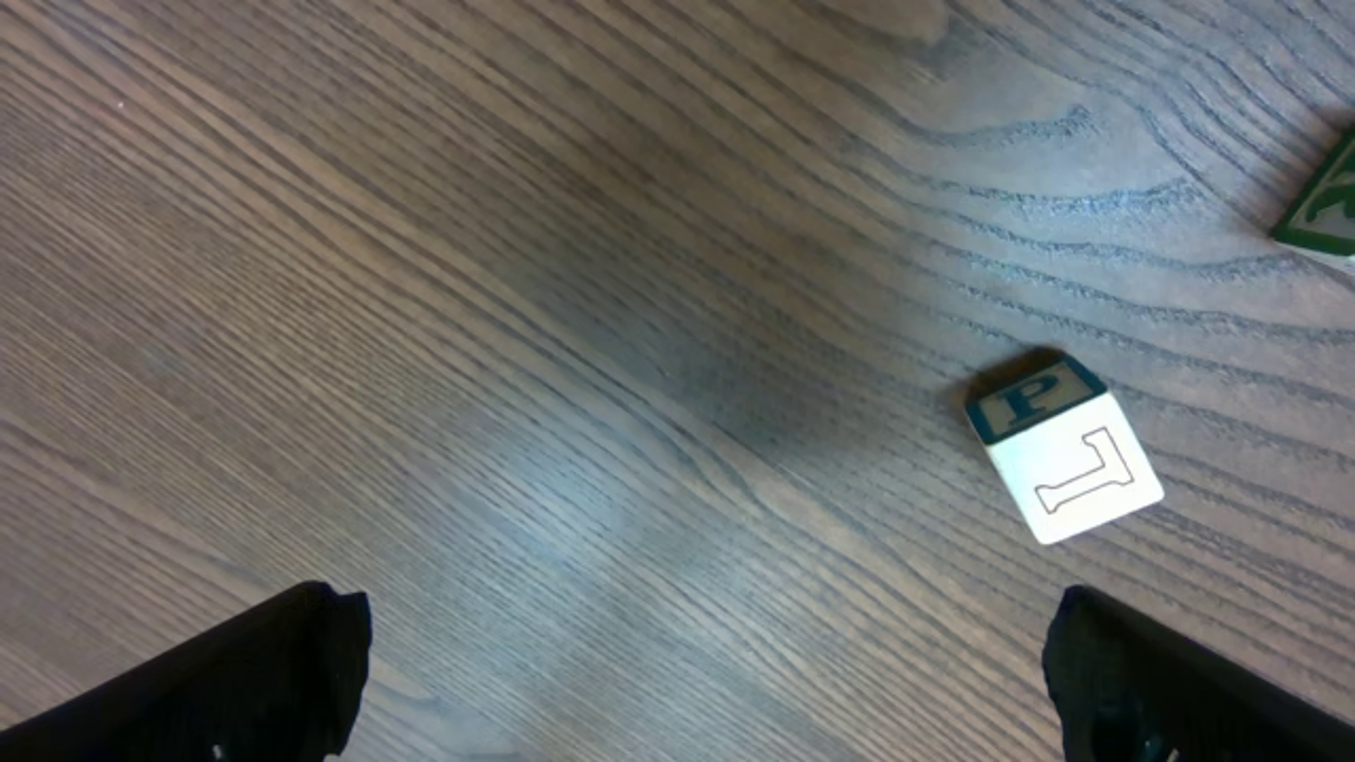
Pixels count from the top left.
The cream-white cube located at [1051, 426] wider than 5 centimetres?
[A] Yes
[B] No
[B]
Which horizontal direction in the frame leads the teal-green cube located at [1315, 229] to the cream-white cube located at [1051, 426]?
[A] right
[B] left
[B]
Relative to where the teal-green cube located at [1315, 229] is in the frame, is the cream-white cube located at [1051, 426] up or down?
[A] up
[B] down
[B]
